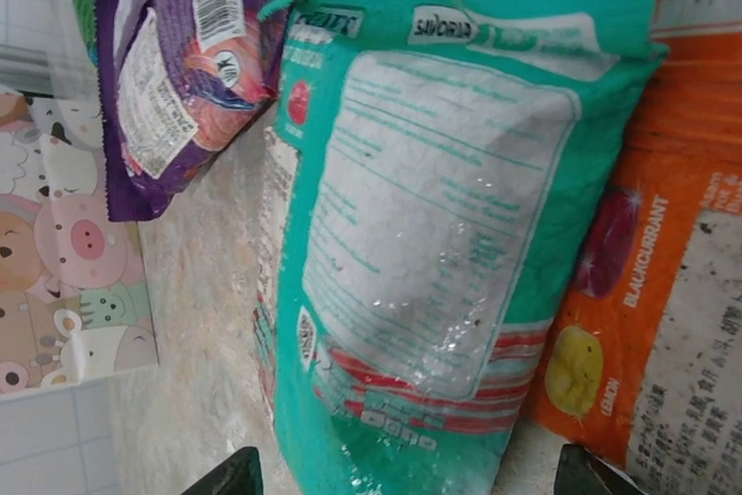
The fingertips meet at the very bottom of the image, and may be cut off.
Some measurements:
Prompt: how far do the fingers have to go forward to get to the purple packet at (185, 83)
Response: 11.8 cm.

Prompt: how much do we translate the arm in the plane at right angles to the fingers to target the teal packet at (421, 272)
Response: Right: 0.1 cm; up: 3.9 cm.

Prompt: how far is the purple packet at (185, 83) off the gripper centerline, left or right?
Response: Left: 8.1 cm.

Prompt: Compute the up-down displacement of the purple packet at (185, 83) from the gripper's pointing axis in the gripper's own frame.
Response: Up: 6.6 cm.

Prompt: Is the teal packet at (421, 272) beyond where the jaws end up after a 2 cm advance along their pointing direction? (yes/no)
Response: No.

